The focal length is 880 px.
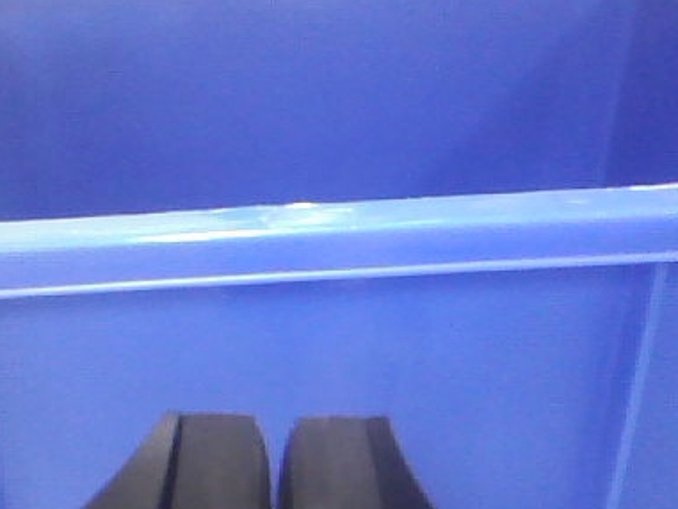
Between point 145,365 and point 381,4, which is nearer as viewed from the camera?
point 145,365

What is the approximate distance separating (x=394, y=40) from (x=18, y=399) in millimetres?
356

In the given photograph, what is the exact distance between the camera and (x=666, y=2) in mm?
504

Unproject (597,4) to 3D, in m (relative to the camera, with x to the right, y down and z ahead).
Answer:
(0.148, -0.145, 0.535)

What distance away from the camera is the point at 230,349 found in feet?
0.793

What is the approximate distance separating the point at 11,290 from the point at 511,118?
1.319 ft

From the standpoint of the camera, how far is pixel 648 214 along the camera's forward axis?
0.759 feet

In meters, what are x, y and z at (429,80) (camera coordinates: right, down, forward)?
(0.054, -0.105, 0.543)

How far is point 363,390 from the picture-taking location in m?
0.256

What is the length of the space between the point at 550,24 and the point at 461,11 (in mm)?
53

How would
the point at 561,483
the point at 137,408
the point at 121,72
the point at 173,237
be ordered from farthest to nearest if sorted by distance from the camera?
the point at 121,72 → the point at 561,483 → the point at 137,408 → the point at 173,237

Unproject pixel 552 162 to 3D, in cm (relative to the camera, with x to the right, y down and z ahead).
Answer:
(13.4, -5.8, 57.5)

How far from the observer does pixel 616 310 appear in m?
0.252

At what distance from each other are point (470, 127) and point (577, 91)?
6.6cm

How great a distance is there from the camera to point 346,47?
52.9 cm

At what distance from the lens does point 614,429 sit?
0.273 metres

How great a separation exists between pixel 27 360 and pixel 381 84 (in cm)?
35.1

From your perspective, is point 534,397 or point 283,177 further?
point 283,177

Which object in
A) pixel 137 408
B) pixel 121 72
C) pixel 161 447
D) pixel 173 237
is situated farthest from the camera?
pixel 121 72

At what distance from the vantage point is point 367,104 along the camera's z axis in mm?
545

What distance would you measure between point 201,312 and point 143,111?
326 millimetres

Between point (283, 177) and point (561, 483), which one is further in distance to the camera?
point (283, 177)

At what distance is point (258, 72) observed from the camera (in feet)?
1.736
